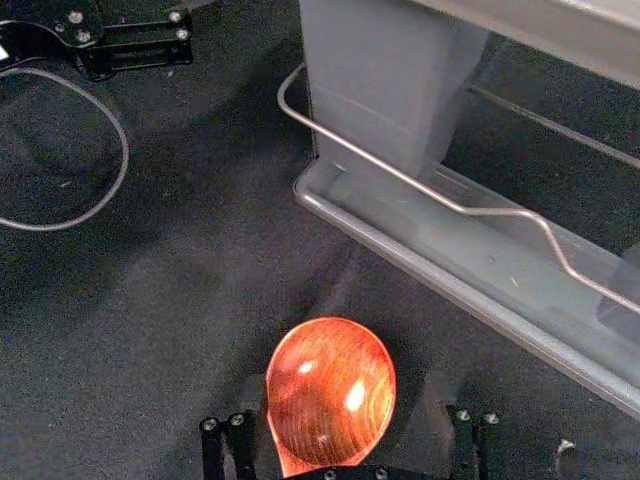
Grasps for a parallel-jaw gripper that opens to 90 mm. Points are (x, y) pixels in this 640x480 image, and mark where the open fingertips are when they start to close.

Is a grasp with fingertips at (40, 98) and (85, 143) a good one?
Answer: No

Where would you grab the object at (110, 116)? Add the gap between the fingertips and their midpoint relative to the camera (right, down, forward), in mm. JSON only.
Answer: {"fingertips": [[62, 136], [118, 91]], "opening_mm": 49, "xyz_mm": [-155, -86, 265]}

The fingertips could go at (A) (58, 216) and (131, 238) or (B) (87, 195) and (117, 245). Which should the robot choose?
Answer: A

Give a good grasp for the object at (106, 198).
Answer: [[71, 212], [133, 226]]

